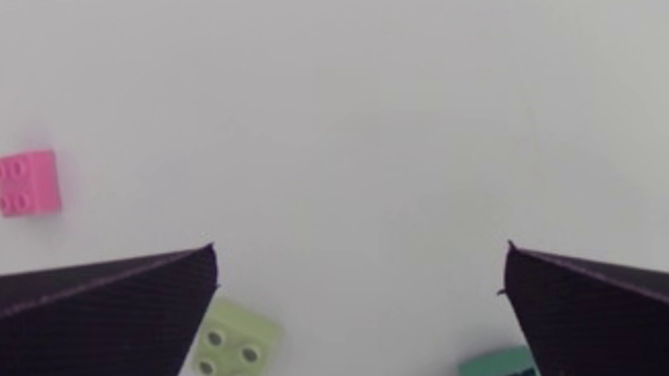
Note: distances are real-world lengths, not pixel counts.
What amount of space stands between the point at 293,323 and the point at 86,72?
156mm

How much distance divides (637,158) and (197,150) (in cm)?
19.4

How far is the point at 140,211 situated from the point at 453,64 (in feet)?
0.509

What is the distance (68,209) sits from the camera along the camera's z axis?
21.2 centimetres

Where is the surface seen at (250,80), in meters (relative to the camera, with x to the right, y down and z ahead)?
(-0.036, -0.045, 0.191)

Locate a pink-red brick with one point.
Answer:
[27,182]

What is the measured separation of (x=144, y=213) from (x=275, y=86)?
86 mm

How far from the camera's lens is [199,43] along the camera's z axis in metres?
0.192

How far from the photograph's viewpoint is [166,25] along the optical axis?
0.193m

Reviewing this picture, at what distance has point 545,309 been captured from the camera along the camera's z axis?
8.7 cm

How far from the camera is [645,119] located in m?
0.169

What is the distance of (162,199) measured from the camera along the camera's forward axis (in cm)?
20.3

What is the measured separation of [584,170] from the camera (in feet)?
0.577

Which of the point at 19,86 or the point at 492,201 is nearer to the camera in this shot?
the point at 492,201

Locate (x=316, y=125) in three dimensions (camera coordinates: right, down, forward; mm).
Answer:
(-8, -26, 189)

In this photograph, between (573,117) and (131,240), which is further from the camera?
(131,240)

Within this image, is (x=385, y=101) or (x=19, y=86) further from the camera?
(x=19, y=86)

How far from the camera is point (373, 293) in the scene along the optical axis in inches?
7.65
